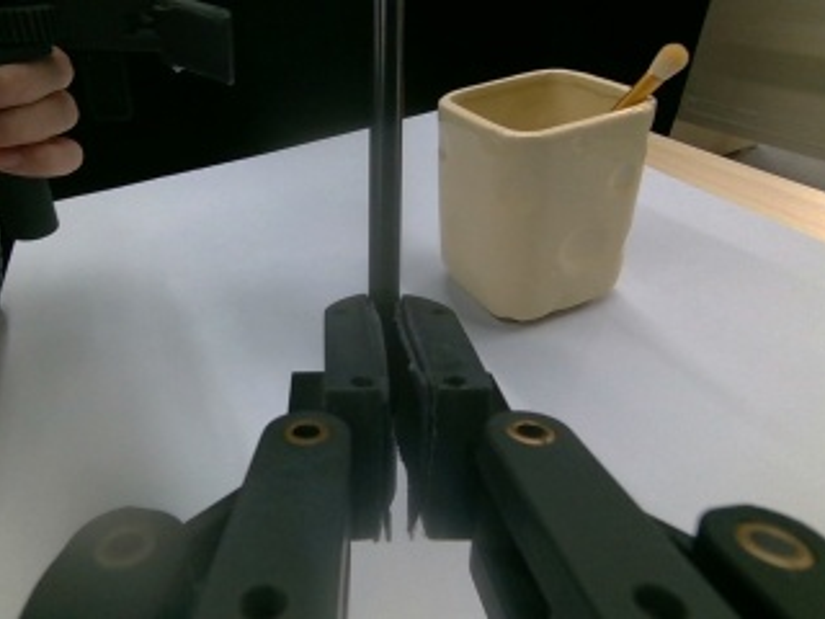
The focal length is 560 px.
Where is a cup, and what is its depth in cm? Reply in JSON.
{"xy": [542, 153], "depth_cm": 24.4}
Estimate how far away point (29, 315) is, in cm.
38.3
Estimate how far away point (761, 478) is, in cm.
21.6
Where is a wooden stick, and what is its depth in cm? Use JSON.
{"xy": [671, 60], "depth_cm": 23.9}
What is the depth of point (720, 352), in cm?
27.1
